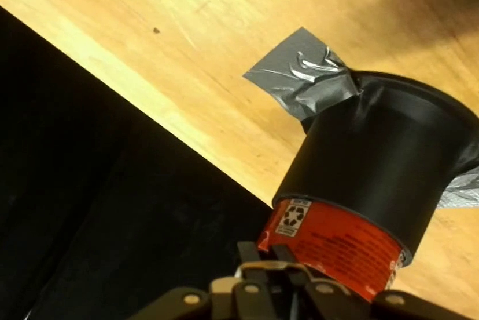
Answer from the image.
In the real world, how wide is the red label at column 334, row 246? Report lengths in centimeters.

Approx. 3.2 cm.

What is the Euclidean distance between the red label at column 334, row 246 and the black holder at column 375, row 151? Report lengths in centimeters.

Approx. 5.2 cm.

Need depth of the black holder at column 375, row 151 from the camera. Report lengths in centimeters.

Approx. 20.6 cm.

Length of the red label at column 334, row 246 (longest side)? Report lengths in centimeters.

Approx. 6.4 cm.

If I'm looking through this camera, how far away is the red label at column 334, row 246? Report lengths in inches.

Approx. 7.7 in.

